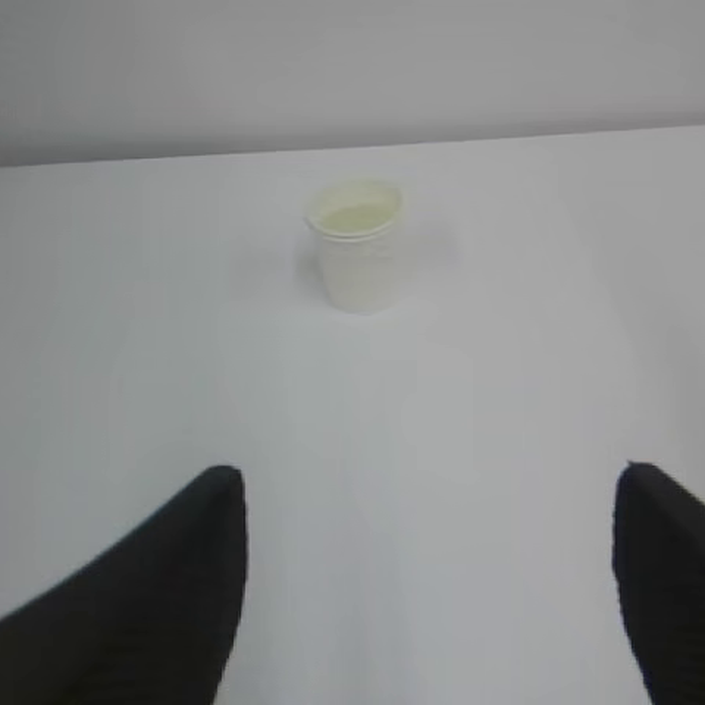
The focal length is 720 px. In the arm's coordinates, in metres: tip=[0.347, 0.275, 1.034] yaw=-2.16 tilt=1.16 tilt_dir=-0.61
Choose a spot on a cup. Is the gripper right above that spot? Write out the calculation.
Cup: pixel (357, 246)
Where the gripper would land: below the picture
Gap right in the picture ≈ -0.036 m
Gap up in the picture ≈ 0.329 m
Picture right, in the arm's axes = (cos(yaw), sin(yaw)) = (cos(-2.16), sin(-2.16)) = (-0.556, -0.831)
Picture up, in the arm's axes = (-sin(yaw), cos(yaw)) = (0.831, -0.556)
Move = gap right × picture right + gap up × picture up = -0.036 × (-0.556, -0.831) + 0.329 × (0.831, -0.556) = (0.293, -0.153) m
New position = tip + move = (0.347, 0.275) + (0.293, -0.153) = (0.640, 0.122) m
Distance to move = √(0.293² + (-0.153)²) = 0.331 m
Lined up (within 0.02 m)? 0.331 ≥ 0.02, so no
